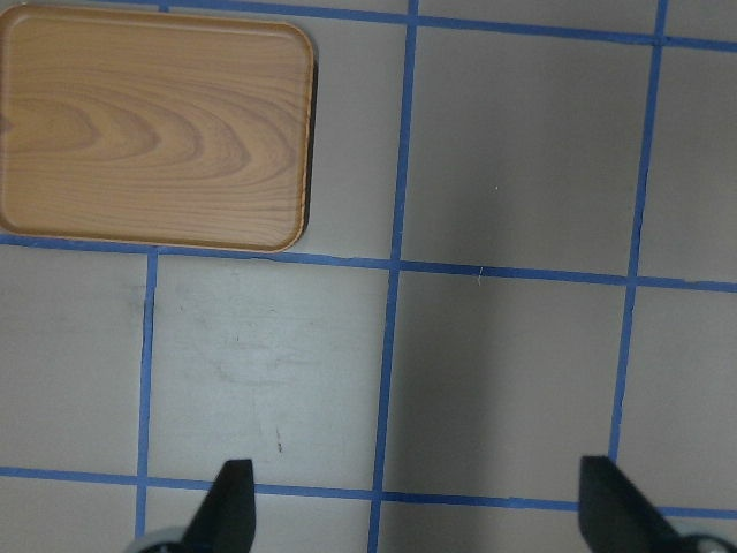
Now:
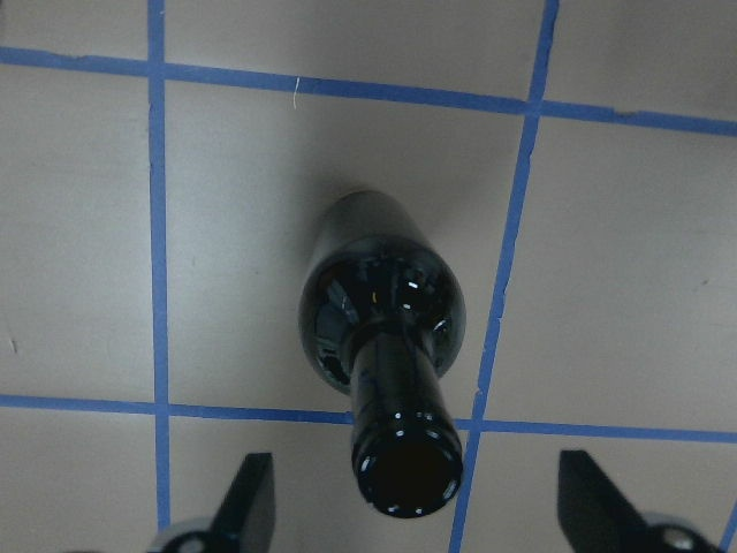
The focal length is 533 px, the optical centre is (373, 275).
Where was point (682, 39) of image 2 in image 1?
[722, 236]
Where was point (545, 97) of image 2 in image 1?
[638, 274]
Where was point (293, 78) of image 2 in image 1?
[478, 267]
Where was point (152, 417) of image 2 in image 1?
[369, 501]
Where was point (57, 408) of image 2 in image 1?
[303, 496]
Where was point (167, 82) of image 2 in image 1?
[401, 272]
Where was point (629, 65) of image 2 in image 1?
[690, 252]
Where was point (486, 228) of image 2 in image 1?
[606, 359]
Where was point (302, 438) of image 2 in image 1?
[478, 519]
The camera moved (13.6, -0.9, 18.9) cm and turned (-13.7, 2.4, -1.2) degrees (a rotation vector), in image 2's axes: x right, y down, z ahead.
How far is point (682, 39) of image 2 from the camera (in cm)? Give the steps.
Match in image 1: (722, 236)
Lens distortion: small
Corrected for the turn = (722, 236) rotated by (13.7, -2.4, 1.2) degrees = (708, 113)
Disparity in y = 113 - 39 = 74 px
Pixels from centre = 113 - 275 = -162 px
Depth = (focal length * move down - pixels from centre * move ahead) / disparity = (533 * (-0.9) - (-162) * 18.9) / 74 = (-479.7 - (-3061.8)) / 74 = 2582.1 / 74 = 34.9 cm
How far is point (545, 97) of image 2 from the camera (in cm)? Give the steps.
Match in image 1: (638, 274)
Lens distortion: small
Corrected for the turn = (638, 274) rotated by (13.7, -2.4, 1.2) degrees = (619, 151)
Disparity in x = 619 - 545 = 74 px
Pixels from centre = 619 - 373 = 246 px
Depth = (focal length * move right - pixels from centre * move ahead) / disparity = (533 * 13.6 - 246 * 18.9) / 74 = (7248.8 - 4649.4) / 74 = 2599.4 / 74 = 35.1 cm
